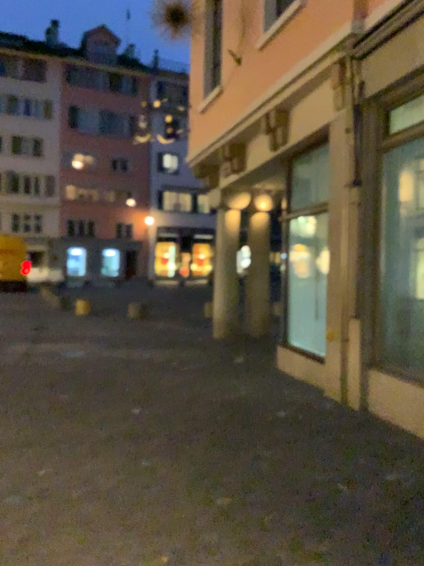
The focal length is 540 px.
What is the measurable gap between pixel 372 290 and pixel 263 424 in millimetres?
1574

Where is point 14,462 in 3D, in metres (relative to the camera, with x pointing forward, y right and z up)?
(3.71, -1.34, -1.22)

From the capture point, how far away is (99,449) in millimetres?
3942

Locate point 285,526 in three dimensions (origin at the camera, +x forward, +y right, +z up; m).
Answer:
(2.77, 0.37, -1.23)

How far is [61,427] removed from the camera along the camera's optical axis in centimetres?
449

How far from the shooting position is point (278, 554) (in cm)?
251

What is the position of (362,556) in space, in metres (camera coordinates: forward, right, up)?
(2.48, 0.68, -1.24)

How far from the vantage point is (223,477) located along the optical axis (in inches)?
135

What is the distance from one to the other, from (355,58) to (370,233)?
1.62 meters

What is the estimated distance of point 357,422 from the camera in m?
4.61

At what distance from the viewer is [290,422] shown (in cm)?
461

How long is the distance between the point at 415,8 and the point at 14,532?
14.2 ft

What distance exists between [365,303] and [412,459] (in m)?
1.62

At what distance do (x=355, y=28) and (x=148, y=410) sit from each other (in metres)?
3.95

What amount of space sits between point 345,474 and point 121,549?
1.53m

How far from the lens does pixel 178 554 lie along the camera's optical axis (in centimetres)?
251

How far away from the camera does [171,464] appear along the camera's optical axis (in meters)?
3.64

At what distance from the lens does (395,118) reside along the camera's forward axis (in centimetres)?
468
